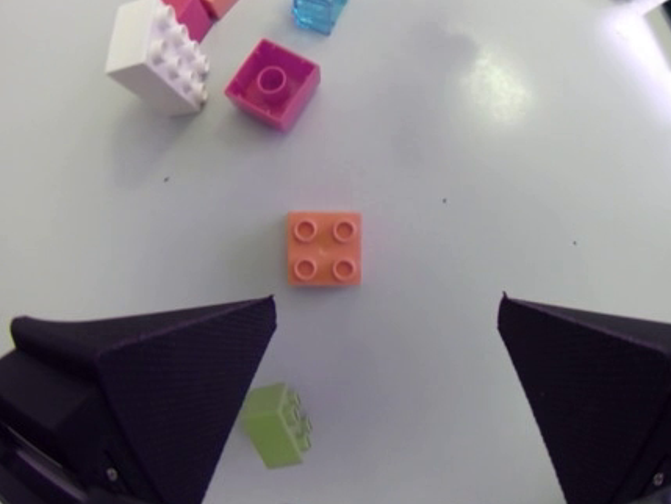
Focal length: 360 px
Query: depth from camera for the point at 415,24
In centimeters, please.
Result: 15.8 cm.
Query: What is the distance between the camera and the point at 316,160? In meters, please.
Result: 0.164 m.
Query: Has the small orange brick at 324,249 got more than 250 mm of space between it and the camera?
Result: No.
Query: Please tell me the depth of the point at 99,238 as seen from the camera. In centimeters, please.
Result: 16.8 cm.
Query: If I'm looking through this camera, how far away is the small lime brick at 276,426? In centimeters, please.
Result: 14.2 cm.
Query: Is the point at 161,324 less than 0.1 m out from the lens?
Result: Yes.
